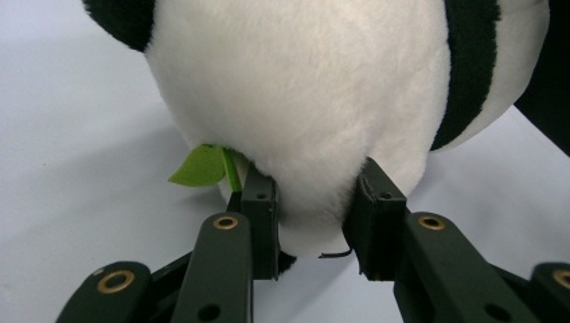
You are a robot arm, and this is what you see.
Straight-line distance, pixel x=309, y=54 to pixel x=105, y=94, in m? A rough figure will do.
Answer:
0.12
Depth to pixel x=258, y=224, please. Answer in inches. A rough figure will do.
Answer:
3
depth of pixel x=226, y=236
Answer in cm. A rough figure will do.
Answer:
6
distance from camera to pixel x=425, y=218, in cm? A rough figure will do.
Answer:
7
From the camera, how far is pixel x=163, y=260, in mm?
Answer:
127
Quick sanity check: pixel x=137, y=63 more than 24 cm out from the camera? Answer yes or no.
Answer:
No
